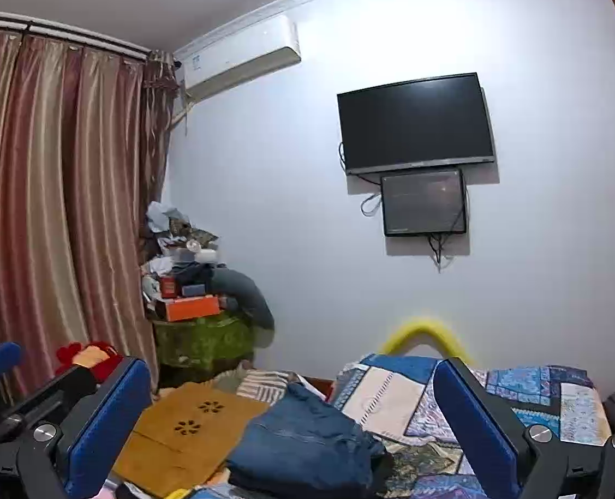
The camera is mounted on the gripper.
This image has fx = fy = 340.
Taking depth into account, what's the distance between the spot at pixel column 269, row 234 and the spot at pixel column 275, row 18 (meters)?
1.31 m
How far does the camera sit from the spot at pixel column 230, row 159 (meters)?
2.02 m
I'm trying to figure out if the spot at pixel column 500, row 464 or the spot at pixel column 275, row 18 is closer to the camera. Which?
The spot at pixel column 500, row 464
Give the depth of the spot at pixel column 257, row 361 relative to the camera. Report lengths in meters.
2.02 m
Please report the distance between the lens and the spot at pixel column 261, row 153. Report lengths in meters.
1.91 m
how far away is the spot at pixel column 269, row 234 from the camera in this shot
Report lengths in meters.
1.92 m
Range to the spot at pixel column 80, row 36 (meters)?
1.46 m
